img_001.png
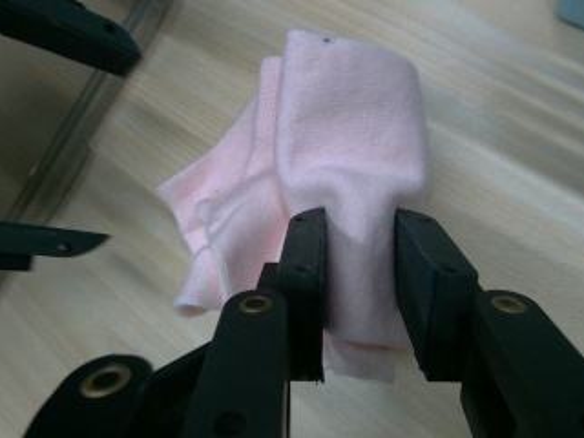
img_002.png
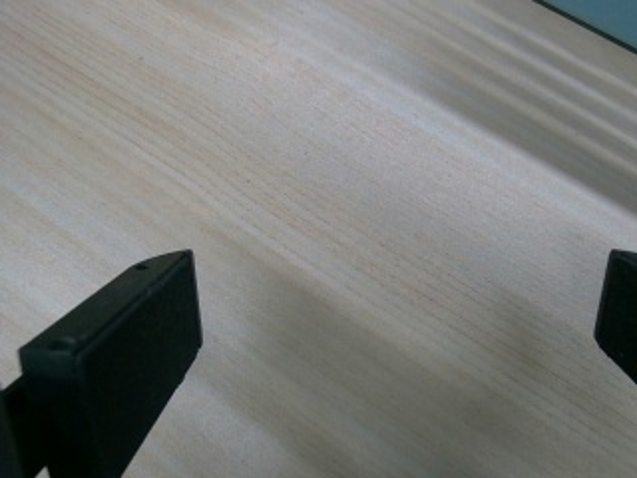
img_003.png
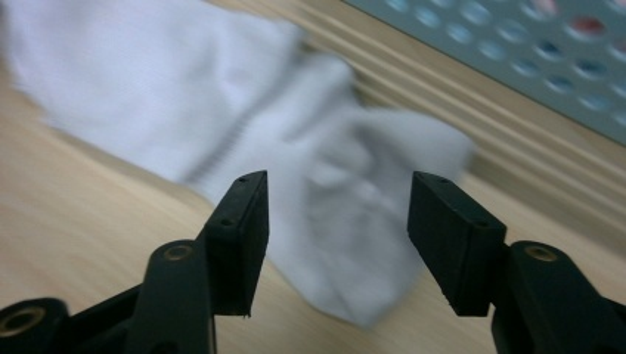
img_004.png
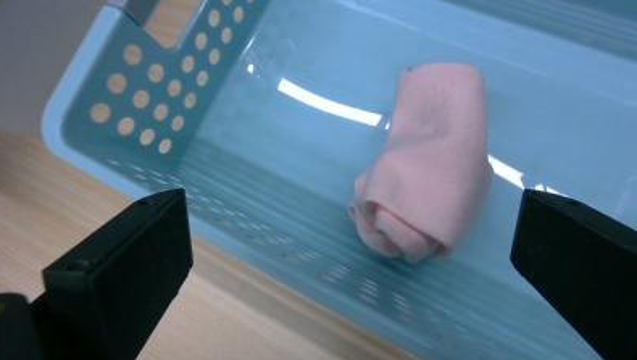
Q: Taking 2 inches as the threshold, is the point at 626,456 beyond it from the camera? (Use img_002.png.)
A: yes
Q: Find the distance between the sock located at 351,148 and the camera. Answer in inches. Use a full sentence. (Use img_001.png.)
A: The sock located at 351,148 sits 4.1 inches from the camera.
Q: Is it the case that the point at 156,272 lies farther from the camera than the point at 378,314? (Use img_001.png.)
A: yes
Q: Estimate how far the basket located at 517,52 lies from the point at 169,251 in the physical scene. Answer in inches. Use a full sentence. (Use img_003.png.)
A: As the crow flies, the point at 169,251 to the basket located at 517,52 is 5.6 inches.
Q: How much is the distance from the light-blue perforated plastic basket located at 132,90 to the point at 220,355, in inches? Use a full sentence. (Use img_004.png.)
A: The estimated distance from the point at 220,355 to the light-blue perforated plastic basket located at 132,90 is 5.8 inches.
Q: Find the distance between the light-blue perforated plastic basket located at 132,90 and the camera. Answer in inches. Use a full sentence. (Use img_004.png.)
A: The depth of the light-blue perforated plastic basket located at 132,90 is 6.6 inches.
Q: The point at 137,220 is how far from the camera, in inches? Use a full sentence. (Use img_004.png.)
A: The point at 137,220 has a depth from the camera of 2.8 inches.
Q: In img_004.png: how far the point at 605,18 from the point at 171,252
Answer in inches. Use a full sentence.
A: The point at 605,18 and the point at 171,252 sit about 9.6 inches from each other.
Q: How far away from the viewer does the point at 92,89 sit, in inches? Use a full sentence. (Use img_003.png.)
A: The point at 92,89 sits 6.6 inches from the camera.
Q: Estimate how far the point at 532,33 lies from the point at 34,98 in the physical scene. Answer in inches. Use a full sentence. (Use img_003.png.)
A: As the crow flies, the point at 34,98 to the point at 532,33 is 9.2 inches.
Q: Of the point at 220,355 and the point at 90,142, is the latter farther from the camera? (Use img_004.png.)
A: no
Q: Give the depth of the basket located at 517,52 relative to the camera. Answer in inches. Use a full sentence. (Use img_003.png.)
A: The basket located at 517,52 lies at roughly 5.0 inches from the camera.
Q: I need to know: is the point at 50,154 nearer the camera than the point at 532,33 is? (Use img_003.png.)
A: no
